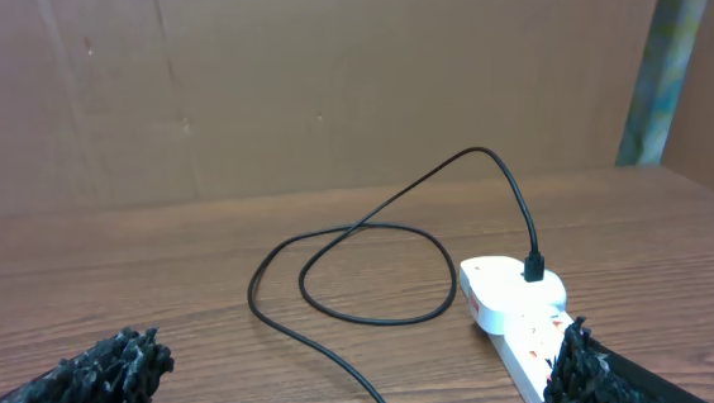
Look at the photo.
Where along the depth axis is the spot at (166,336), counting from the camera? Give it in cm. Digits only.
36.5
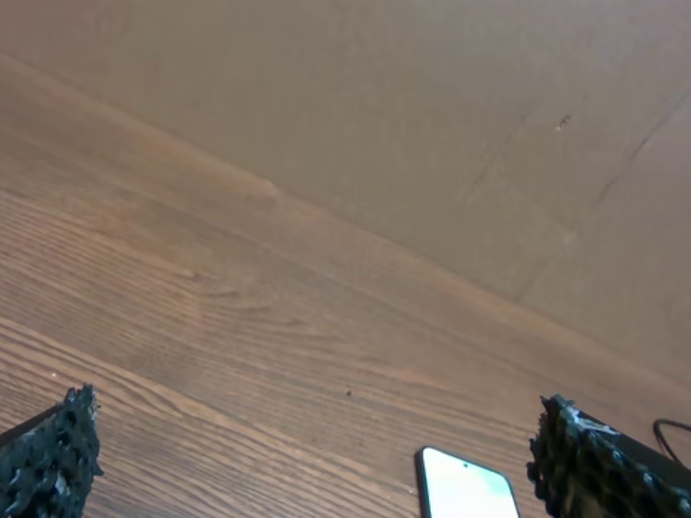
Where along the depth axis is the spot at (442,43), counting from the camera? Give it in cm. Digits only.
53.6
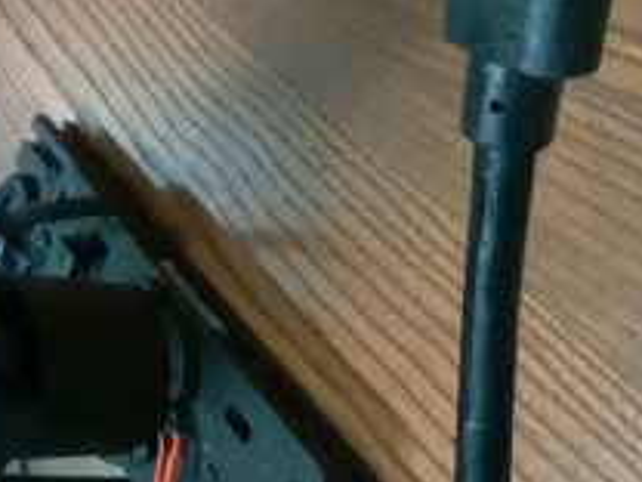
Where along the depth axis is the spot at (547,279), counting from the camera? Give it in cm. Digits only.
30.1
